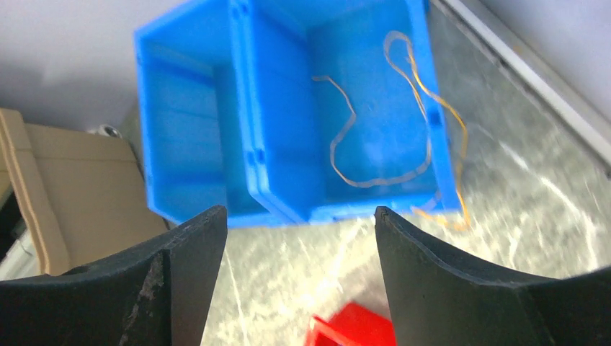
Input: Suppose a camera move to centre the tan case at pixel <70, 169> is too large. Which side of centre will the tan case at pixel <70, 169> end up on, left or right?
Output: right
Input: Would turning the camera left reduce the error in centring the tan case at pixel <70, 169>?
Output: yes
